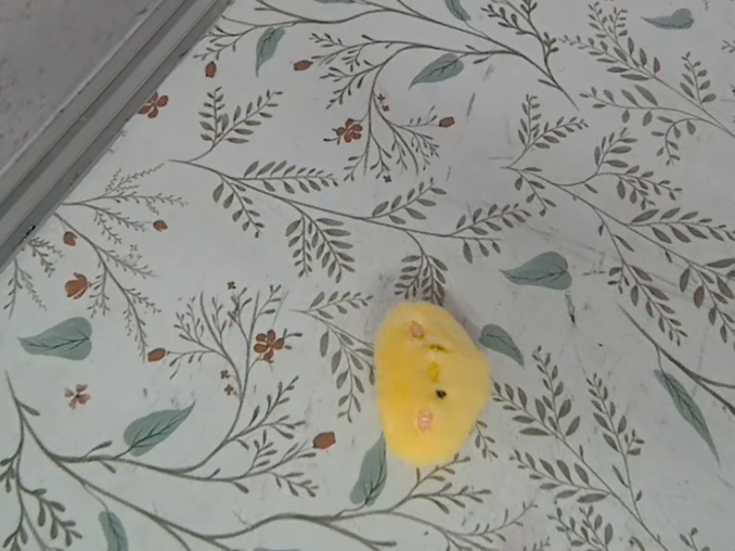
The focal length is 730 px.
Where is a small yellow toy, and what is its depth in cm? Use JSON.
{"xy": [428, 361], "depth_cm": 29.6}
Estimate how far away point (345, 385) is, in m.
0.321
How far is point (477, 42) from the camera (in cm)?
40.3
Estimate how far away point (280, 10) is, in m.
0.415
